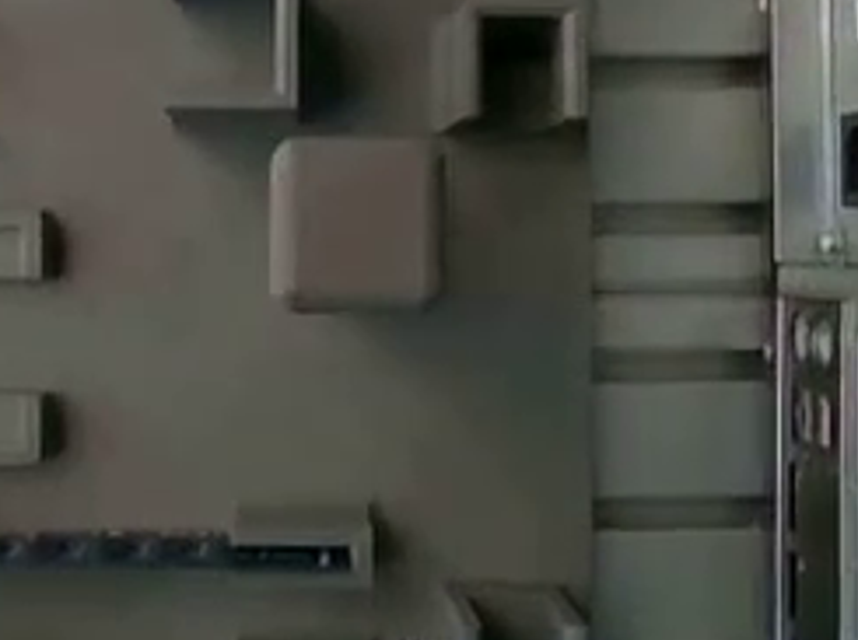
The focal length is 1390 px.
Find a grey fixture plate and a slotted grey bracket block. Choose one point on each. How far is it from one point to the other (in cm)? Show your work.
Grey fixture plate: pixel (124, 445), depth ≈ 36.6 cm
Slotted grey bracket block: pixel (506, 50), depth ≈ 35.2 cm
Difference in the image plane ≈ 14.2 cm
Depth difference = 36.6 - 35.2 = 1.4 cm
Distance = sqrt(difference in the image plane^2 + depth difference^2) = sqrt(14.2^2 + 1.4^2) = 14.3 cm
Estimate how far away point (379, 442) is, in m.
0.367
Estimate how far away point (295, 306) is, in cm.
23.1
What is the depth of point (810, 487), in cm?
34.0
